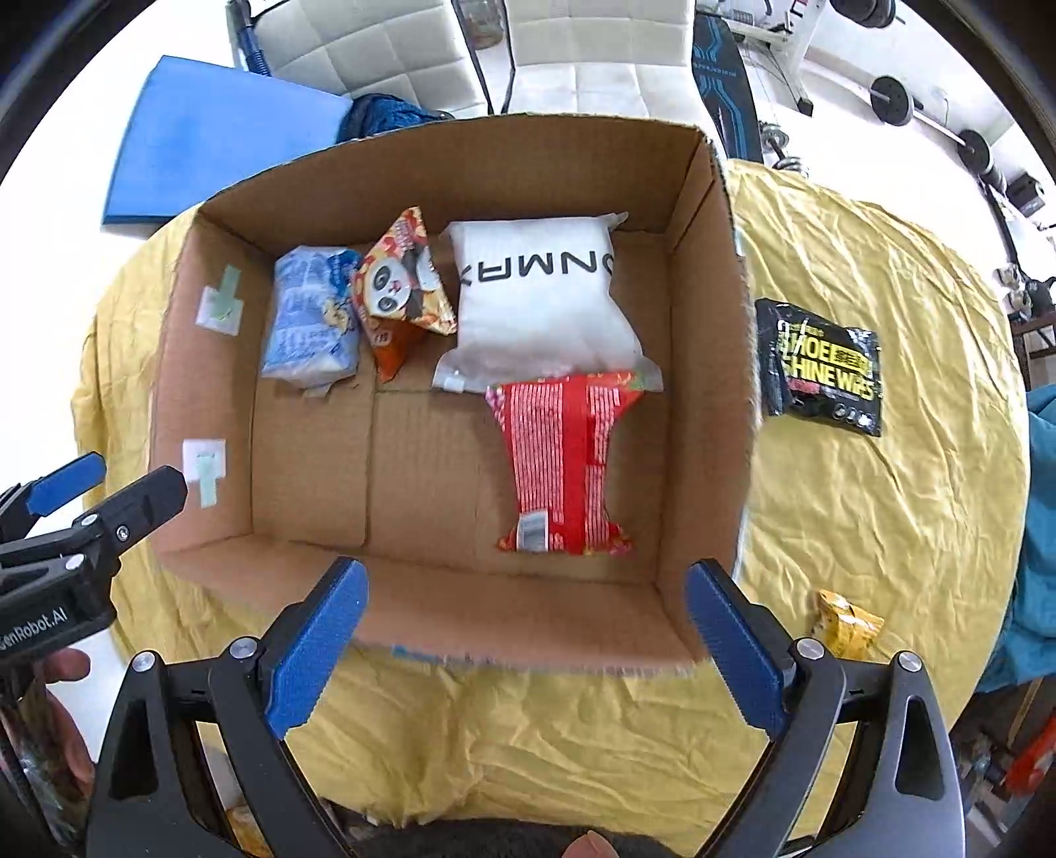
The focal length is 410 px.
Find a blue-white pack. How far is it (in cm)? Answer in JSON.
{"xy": [311, 324], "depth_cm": 23.1}
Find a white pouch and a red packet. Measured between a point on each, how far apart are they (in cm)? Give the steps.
White pouch: at (542, 297), depth ≈ 19.3 cm
Red packet: at (561, 462), depth ≈ 20.6 cm
Gap in the image plane ≈ 8.3 cm
Depth gap = 20.6 - 19.3 = 1.3 cm
Total distance = √(gap in the image plane² + depth gap²) = √(8.3² + 1.3²) = 8.4 cm
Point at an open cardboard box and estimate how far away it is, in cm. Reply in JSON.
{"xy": [700, 370], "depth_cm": 18.5}
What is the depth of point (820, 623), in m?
0.218
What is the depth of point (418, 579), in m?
0.235
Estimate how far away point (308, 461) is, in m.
0.273
